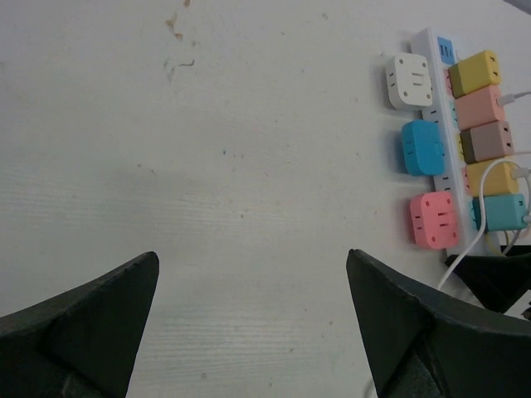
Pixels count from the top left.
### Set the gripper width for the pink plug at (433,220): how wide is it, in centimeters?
5.8 cm.

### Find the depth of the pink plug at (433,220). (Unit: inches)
14.7 in.

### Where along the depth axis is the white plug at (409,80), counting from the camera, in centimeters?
39.5 cm.

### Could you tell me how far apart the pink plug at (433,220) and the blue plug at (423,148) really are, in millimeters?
86 mm.

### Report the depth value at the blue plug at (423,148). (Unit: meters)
0.376 m.

